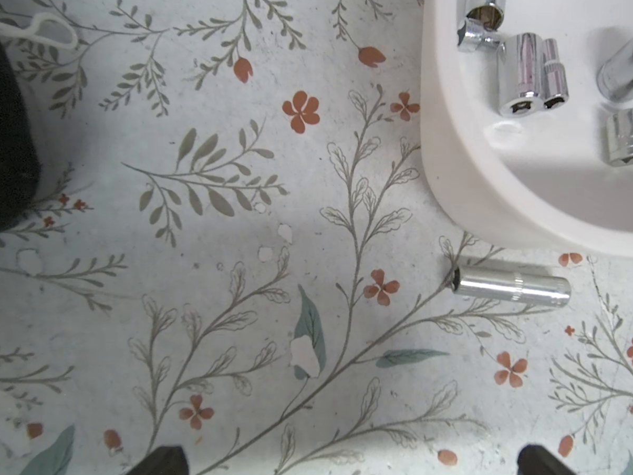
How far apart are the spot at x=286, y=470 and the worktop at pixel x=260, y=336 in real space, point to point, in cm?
5.0 centimetres.
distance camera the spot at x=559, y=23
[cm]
14.8 centimetres.
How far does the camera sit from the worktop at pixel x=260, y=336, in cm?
14.4 centimetres.
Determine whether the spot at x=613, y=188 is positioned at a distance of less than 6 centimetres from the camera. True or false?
False.
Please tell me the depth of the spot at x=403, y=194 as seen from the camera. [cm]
14.8 centimetres.
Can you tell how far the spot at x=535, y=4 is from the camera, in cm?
15.1 centimetres.
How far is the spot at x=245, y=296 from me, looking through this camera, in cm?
14.7 centimetres.
